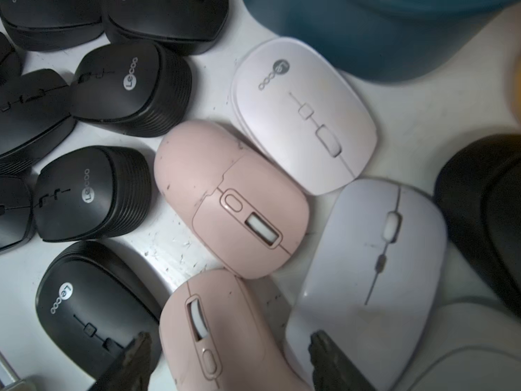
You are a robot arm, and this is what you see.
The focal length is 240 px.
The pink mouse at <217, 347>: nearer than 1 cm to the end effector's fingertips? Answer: No
